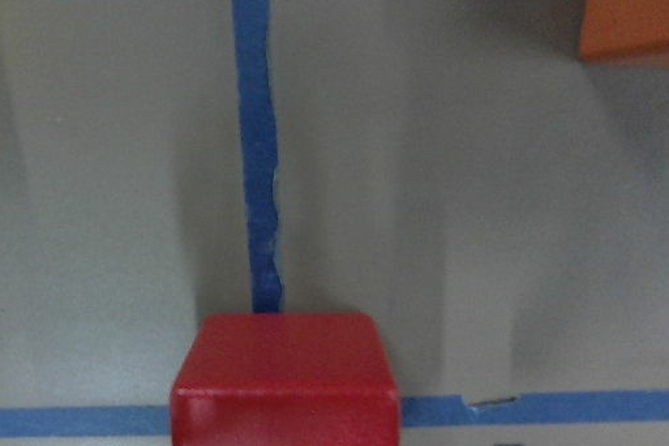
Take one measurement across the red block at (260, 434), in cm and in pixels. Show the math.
True span ≈ 4.9 cm
Edge pixels: (171, 434), (399, 434)
Span in pixels = 399 - 171 = 228 px
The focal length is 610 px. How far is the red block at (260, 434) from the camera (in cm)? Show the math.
Distance = focal length × true span / span in pixels = 610 × 4.9 / 228 = 13.1 cm
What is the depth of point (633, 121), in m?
0.16
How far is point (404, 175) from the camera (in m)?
0.16
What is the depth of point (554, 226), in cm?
16.4
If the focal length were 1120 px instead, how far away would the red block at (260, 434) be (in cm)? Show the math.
Distance = focal length × true span / span in pixels = 1120 × 4.9 / 228 = 24.1 cm
